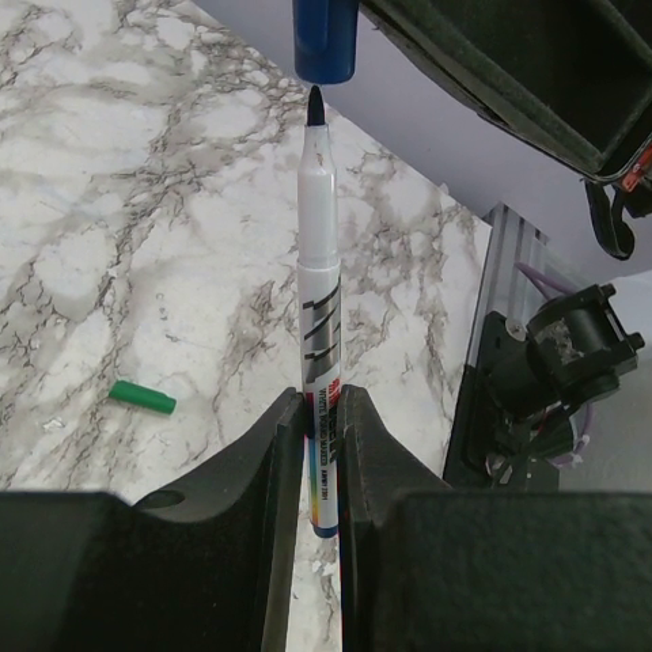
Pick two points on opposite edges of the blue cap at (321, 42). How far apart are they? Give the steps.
Actual size ≈ 1.0 cm
Opposite edges: (295, 42), (355, 42)
Size in the image = 355 - 295 = 60 px
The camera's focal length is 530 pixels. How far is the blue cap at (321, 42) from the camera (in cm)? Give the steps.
Depth = focal length * actual size / size in the image = 530 * 1.0 / 60 = 8.8 cm
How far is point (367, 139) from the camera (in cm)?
65.2
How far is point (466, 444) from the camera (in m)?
0.476
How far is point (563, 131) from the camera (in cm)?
11.3
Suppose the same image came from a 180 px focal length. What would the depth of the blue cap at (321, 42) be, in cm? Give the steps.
Depth = focal length * actual size / size in the image = 180 * 1.0 / 60 = 3.0 cm
